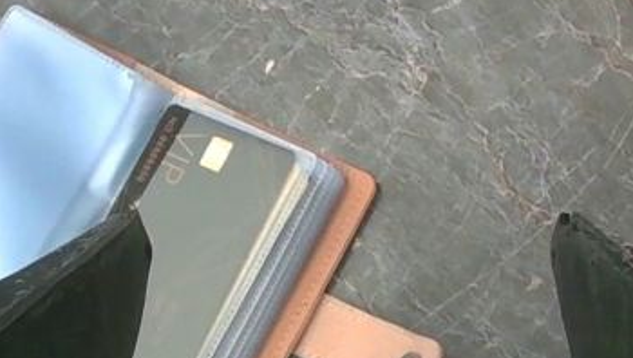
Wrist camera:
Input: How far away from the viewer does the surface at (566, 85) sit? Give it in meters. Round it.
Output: The surface at (566, 85) sits about 0.26 m away.
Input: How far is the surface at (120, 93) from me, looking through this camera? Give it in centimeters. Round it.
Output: 28 cm or so.
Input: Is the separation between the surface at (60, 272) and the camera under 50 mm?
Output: No
